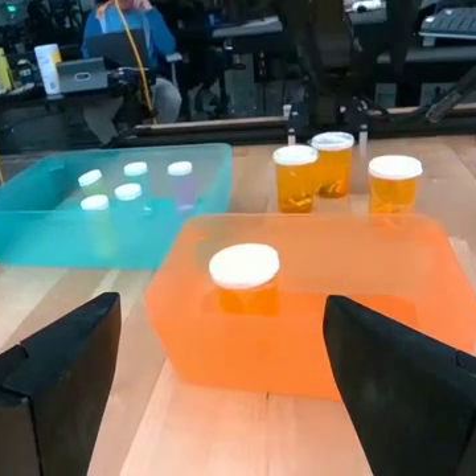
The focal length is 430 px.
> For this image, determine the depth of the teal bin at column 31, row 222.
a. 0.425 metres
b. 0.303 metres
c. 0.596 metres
a. 0.425 metres
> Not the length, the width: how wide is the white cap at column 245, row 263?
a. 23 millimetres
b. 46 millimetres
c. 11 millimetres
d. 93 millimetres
b. 46 millimetres
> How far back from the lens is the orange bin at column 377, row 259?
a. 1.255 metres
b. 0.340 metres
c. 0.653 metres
b. 0.340 metres
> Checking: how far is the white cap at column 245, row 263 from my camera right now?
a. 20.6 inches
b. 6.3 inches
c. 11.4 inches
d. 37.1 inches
c. 11.4 inches
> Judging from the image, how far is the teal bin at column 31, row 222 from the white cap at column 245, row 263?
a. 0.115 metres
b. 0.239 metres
b. 0.239 metres
